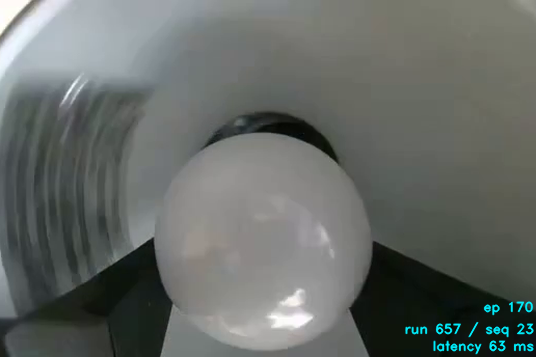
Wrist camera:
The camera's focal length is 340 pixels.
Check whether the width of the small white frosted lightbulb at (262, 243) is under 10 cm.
Yep

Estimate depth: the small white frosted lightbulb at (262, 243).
I'd estimate 7.5 cm.

